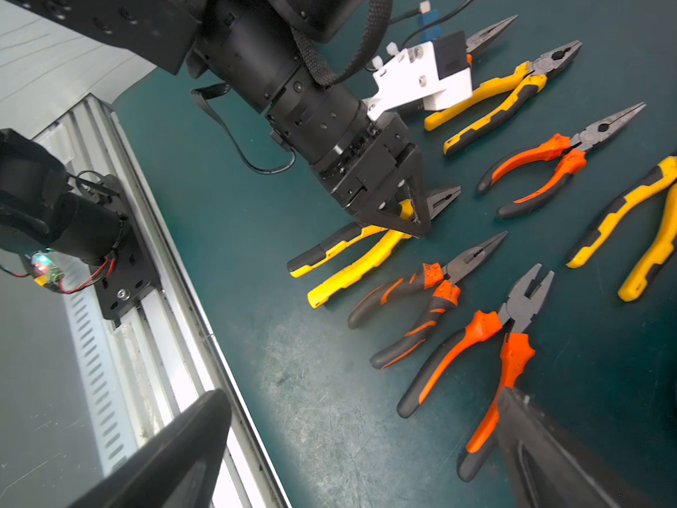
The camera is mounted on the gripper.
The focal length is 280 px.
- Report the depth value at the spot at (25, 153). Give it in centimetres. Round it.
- In this image, the depth of the spot at (25, 153) is roughly 27 cm.
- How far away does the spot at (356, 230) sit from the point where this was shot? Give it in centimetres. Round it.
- The estimated depth of the spot at (356, 230) from the camera is 28 cm.
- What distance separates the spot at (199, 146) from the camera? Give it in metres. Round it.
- The distance from the camera to the spot at (199, 146) is 0.41 m.
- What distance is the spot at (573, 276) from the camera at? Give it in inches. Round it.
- In camera coordinates, the spot at (573, 276) has a depth of 9 in.
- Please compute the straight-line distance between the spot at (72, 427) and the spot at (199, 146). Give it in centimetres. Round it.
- The estimated distance from the spot at (199, 146) to the spot at (72, 427) is 34 cm.
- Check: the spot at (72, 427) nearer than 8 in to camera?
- no
